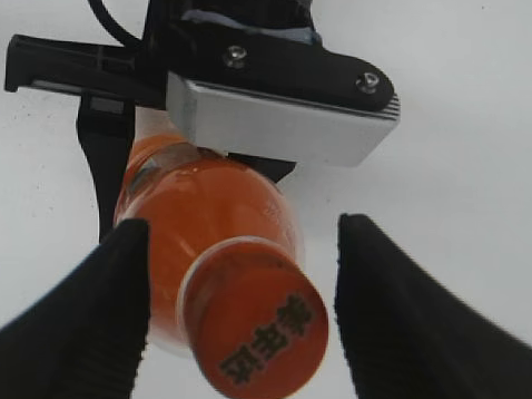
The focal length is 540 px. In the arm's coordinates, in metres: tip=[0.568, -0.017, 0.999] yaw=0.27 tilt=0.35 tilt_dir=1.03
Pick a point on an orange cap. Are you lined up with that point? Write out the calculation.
Orange cap: at (256, 332)
Spot straight below the gripper: (247, 259)
Error right in the image ≈ -0.002 m
Error up in the image ≈ -0.011 m
Image right, in the arm's axes = (cos(yaw), sin(yaw)) = (cos(0.27), sin(0.27)) = (0.964, 0.267)
Image up, in the arm's axes = (-sin(yaw), cos(yaw)) = (-0.267, 0.964)
Move = error right × image right + error up × image up = -0.002 × (0.964, 0.267) + (-0.011) × (-0.267, 0.964) = (0.001, -0.011) m
Target = tip + move = (0.568, -0.017) + (0.001, -0.011) = (0.569, -0.028) m
Length of the move = √(0.001² + (-0.011)²) = 0.011 m
Lined up (within 0.02 m)? 0.011 < 0.02, so yes
